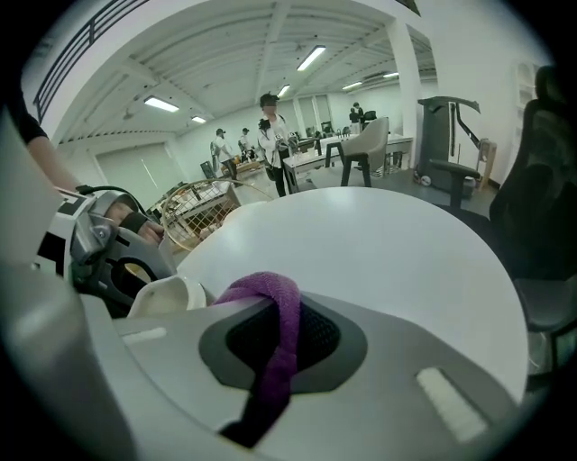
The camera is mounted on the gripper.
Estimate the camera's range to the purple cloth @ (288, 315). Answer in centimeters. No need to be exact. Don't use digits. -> eight centimetres
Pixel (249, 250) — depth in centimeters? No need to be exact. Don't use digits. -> twenty-three centimetres
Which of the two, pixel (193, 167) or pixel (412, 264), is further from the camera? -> pixel (193, 167)
